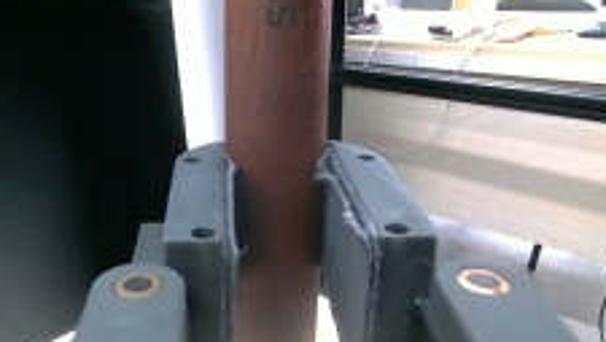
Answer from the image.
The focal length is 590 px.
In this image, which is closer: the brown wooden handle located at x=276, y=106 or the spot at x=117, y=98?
the brown wooden handle located at x=276, y=106
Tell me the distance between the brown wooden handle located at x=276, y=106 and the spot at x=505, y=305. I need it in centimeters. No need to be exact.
4 cm
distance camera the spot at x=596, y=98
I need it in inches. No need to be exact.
40 in
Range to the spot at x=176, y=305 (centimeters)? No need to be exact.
6 cm
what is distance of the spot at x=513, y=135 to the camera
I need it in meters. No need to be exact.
1.52 m
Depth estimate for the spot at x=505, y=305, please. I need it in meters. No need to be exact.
0.07 m
